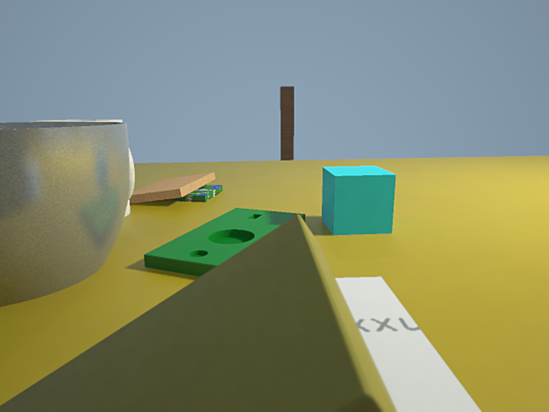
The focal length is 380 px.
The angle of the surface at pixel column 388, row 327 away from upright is 90 degrees.
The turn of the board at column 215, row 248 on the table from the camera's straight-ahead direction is 22 degrees.
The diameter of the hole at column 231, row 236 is 1.4 inches.
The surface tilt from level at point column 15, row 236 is 79 degrees.
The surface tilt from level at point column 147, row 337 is 33 degrees.
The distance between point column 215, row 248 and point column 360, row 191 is 5.0 inches.
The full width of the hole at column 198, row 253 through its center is 0.5 inches.
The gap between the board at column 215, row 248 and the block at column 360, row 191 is 0.7 inches.
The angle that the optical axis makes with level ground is 14 degrees.
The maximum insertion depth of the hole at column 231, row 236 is 0.3 inches.
